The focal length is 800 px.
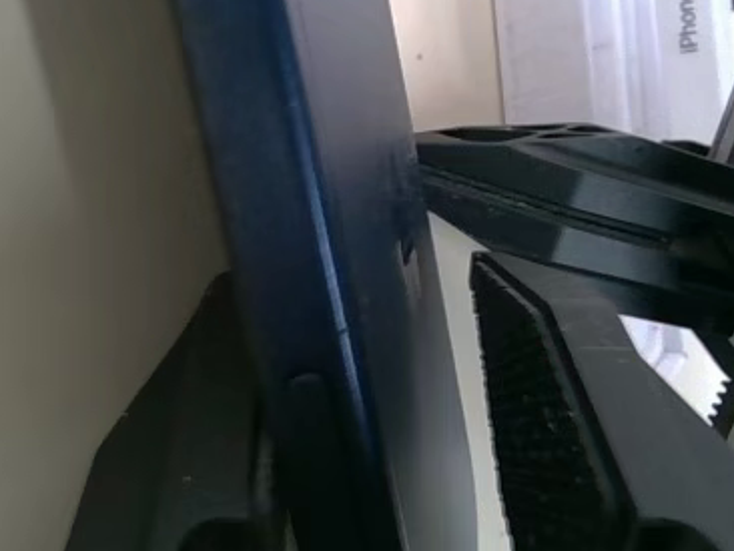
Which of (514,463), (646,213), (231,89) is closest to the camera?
(231,89)

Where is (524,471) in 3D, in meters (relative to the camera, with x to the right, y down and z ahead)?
(0.015, 0.019, 0.078)

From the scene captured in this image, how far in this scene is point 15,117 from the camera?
0.076 m

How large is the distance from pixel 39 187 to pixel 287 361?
3.6cm

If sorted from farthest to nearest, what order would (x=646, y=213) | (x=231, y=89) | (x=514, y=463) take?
(x=646, y=213) → (x=514, y=463) → (x=231, y=89)

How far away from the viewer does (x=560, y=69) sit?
8.18 inches

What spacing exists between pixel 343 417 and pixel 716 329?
0.359 feet

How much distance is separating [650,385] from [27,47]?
0.067 meters

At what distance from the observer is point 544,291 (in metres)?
0.081

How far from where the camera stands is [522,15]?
209 millimetres

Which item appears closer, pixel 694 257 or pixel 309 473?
pixel 309 473

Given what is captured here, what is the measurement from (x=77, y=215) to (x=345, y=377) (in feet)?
0.123

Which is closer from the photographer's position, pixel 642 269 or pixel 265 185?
pixel 265 185

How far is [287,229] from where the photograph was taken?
6.0 centimetres

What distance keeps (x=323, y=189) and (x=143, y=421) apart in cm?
2.5

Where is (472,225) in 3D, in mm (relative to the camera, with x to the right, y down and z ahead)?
(18, -9, 141)

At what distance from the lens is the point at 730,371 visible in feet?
0.491

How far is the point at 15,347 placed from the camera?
77 mm

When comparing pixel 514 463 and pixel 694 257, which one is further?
pixel 694 257

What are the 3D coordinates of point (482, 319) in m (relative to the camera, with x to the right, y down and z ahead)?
(0.013, 0.005, 0.095)

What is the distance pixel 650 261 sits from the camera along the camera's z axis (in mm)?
147

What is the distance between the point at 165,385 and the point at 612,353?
39mm

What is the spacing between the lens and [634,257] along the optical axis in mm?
146
